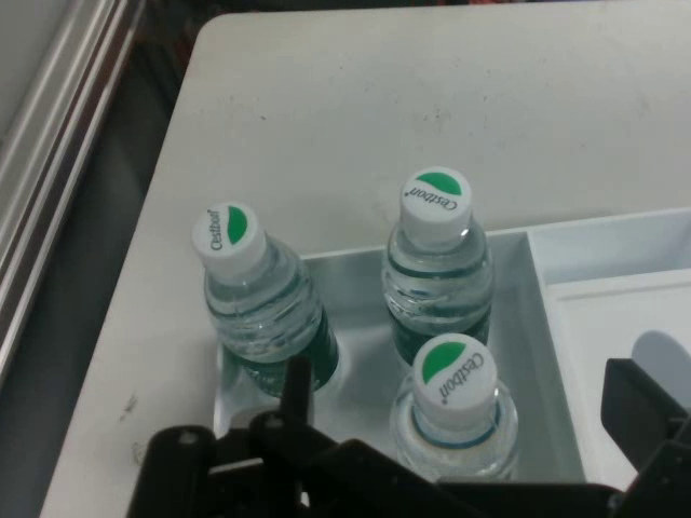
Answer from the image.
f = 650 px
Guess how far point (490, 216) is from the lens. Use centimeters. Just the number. 50.4
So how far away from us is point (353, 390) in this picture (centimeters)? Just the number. 44.5
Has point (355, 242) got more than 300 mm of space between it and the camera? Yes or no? yes
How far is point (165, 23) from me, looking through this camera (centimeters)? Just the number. 91.2
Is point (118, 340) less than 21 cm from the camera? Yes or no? no
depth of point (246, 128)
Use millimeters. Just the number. 591
